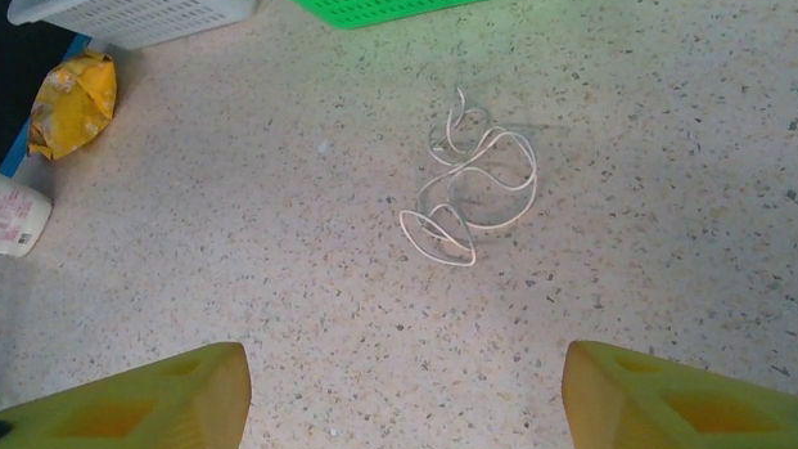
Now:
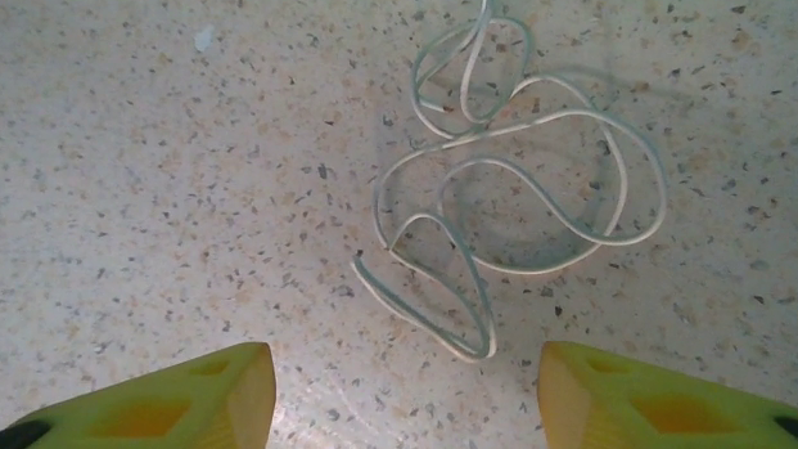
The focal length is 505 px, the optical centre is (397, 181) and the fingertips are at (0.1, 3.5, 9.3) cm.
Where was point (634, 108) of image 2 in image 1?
[542, 137]
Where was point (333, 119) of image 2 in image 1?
[393, 172]
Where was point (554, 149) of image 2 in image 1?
[505, 164]
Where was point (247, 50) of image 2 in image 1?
[346, 148]
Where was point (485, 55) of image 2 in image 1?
[467, 127]
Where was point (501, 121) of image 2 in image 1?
[475, 152]
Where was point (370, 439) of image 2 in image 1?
[421, 336]
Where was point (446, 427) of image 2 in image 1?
[462, 319]
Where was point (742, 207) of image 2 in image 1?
[599, 172]
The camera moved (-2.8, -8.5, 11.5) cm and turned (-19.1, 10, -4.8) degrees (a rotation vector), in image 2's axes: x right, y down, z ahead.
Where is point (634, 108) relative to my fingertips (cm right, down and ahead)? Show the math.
In image 1: (542, 137)
Lens distortion: small
With the camera's turn undone = (542, 137) rotated by (19.1, -10, 4.8) degrees = (468, -30)
Parallax in x = 468 − 634 = -166 px
Pixels from centre = 468 − 397 = 71 px
Depth = (focal length × move right − pixels from centre × move ahead) ÷ parallax = (505 × (-2.8) − 71 × 11.5) ÷ (-166) = (-1414 − 816.5) ÷ (-166) = -2230.5 ÷ (-166) = 13.4 cm
Right of the camera = (x − centre x) × depth ÷ focal length = (634 − 397) × 13.4 ÷ 505 = 6.3 cm
Down from the camera = (y − centre y) × depth ÷ focal length = (108 − 181) × 13.4 ÷ 505 = -1.9 cm
From the fingertips = (right, down, depth) − fingertips = (6.3, -1.9, 13.4) − (0.1, 3.5, 9.3) = (6.2, -5.4, 4.1) cm
Between the fingers? no
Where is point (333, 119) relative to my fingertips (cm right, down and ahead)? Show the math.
In image 1: (393, 172)
Lens distortion: small
With the camera's turn undone = (393, 172) rotated by (19.1, -10, 4.8) degrees = (308, -10)
Parallax in y = -10 − 119 = -129 px
Pixels from centre = -10 − 181 = -191 px
Depth = (focal length × move down − pixels from centre × move ahead) ÷ parallax = (505 × (-8.5) − (-191) × 11.5) ÷ (-129) = (-4292.5 − (-2196.5)) ÷ (-129) = -2096 ÷ (-129) = 16.2 cm
Right of the camera = (x − centre x) × depth ÷ focal length = (333 − 397) × 16.2 ÷ 505 = -2.1 cm
Down from the camera = (y − centre y) × depth ÷ focal length = (119 − 181) × 16.2 ÷ 505 = -2.0 cm
From the fingertips = (right, down, depth) − fingertips = (-2.1, -2.0, 16.2) − (0.1, 3.5, 9.3) = (-2.2, -5.5, 6.9) cm
Between the fingers? no
